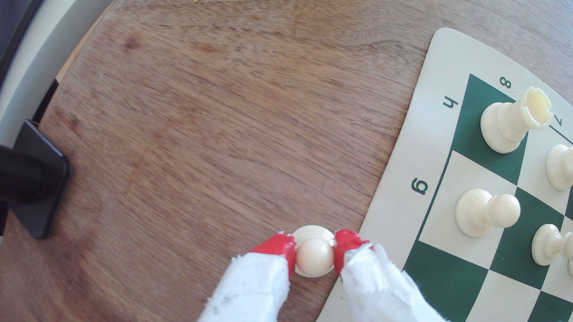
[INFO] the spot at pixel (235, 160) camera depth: 134 mm
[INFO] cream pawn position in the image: (315, 254)
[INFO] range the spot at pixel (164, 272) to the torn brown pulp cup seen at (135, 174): Torn brown pulp cup not visible
